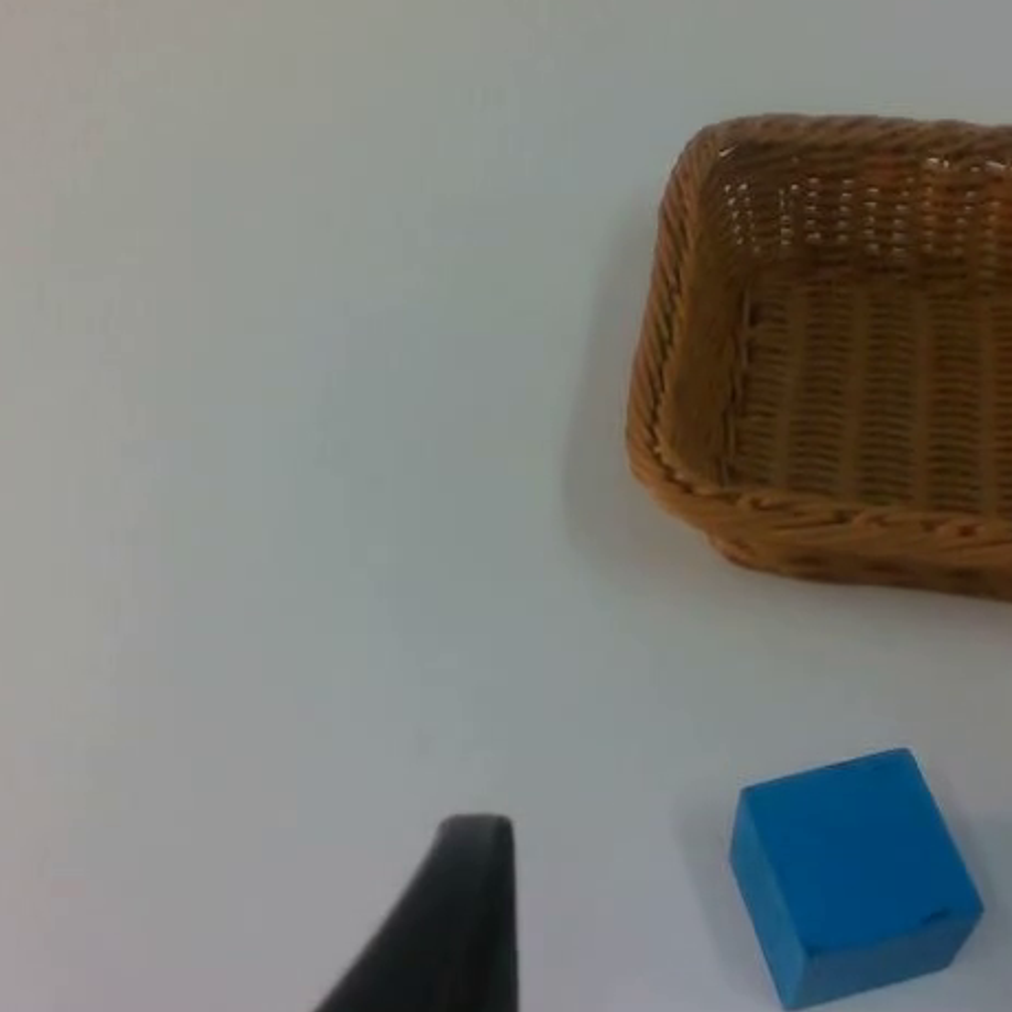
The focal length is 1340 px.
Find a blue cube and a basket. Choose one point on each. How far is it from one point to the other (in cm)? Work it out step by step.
Blue cube: pixel (852, 874), depth ≈ 35.8 cm
Basket: pixel (687, 454), depth ≈ 44.1 cm
Difference across the image ≈ 12.1 cm
Depth difference = 44.1 − 35.8 = 8.3 cm
Total distance = √(difference across the image² + depth difference²) = √(12.1² + 8.3²) = 14.7 cm
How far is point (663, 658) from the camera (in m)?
0.45
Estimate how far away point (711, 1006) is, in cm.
38.6
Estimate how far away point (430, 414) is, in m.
0.52
